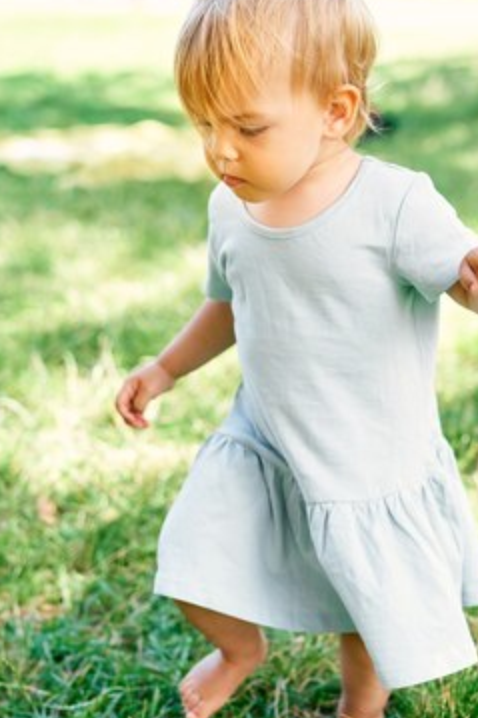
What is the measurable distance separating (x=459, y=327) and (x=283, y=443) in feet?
5.64

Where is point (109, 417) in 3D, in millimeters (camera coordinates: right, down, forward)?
(-281, 125, 2734)

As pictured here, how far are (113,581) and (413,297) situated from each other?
0.84 metres

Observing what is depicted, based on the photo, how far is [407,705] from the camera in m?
1.80

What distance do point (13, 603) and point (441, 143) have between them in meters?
4.45

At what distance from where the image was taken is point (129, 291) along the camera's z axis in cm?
364

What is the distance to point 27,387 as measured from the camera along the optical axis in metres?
2.89

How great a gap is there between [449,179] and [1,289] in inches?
84.7

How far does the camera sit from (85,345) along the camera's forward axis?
3.21 metres

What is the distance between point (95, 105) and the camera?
324 inches

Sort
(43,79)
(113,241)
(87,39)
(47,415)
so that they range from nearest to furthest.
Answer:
(47,415) → (113,241) → (43,79) → (87,39)

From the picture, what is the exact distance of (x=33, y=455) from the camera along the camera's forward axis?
2539 millimetres

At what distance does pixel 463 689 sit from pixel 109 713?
0.50 metres

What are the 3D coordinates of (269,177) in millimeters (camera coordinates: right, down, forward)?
(36, -219, 1499)

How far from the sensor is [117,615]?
6.79 feet

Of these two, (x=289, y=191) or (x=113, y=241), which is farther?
(x=113, y=241)

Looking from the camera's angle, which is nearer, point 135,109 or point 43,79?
point 135,109

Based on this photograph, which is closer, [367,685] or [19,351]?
[367,685]

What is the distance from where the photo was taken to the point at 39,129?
23.8 ft

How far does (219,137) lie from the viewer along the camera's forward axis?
1.49 m

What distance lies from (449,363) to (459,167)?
2527 millimetres

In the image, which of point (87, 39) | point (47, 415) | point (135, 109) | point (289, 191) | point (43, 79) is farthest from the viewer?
point (87, 39)

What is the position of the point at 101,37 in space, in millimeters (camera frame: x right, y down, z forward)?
(-1566, -3652, 14142)
